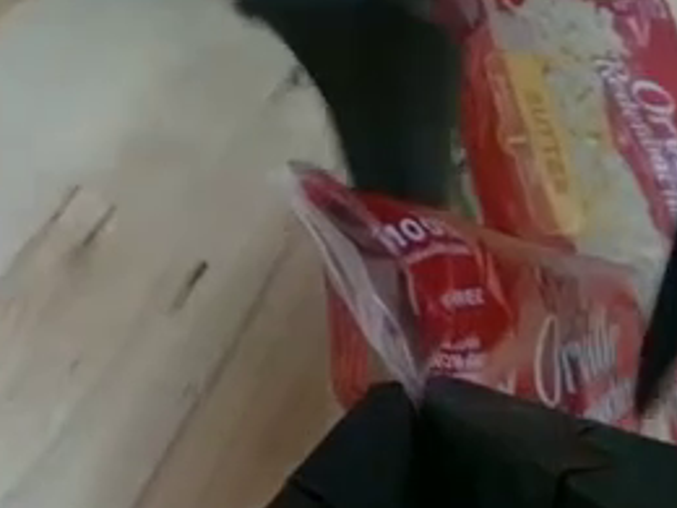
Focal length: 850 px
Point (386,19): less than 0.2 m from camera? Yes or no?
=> yes
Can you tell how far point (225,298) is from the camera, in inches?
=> Estimated at 8.6 in.
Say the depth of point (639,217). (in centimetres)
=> It's about 26.7 cm away.
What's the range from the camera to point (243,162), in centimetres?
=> 23.9 cm, roughly.
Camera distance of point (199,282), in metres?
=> I'd estimate 0.216 m.
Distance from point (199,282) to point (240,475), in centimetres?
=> Just about 5.0 cm.
